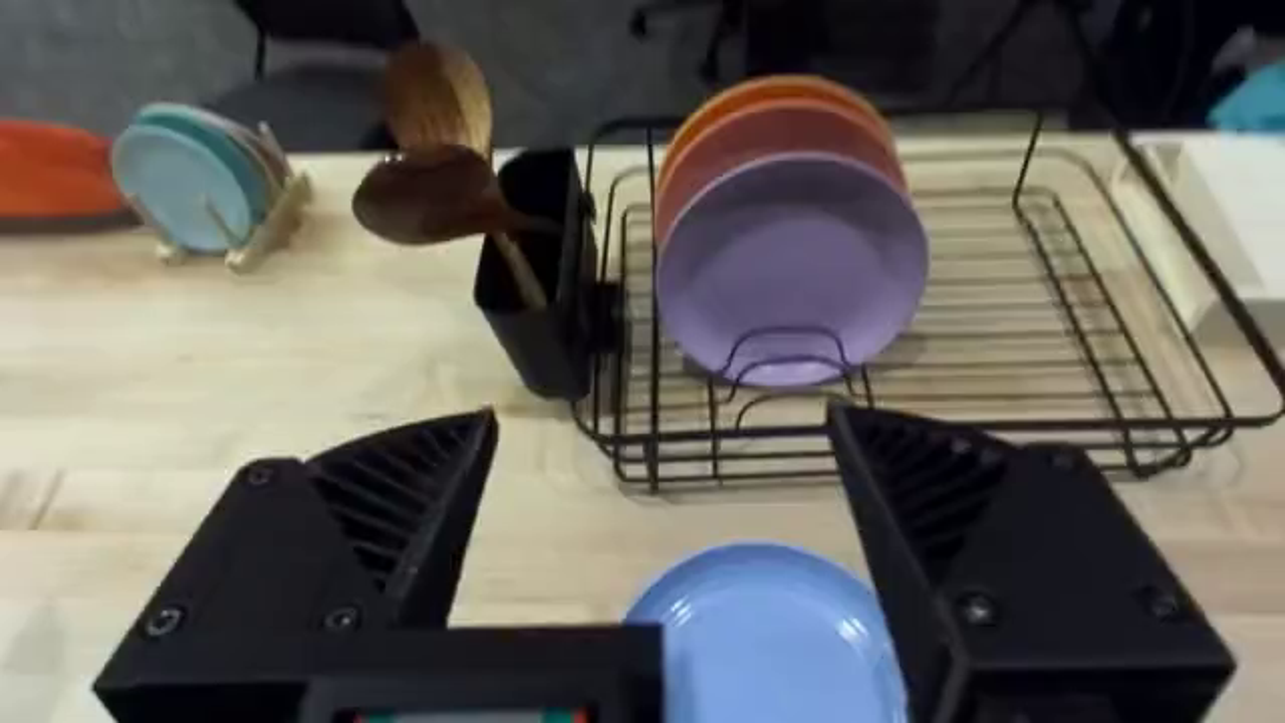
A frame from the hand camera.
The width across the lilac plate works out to 174 millimetres.
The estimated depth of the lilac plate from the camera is 493 millimetres.
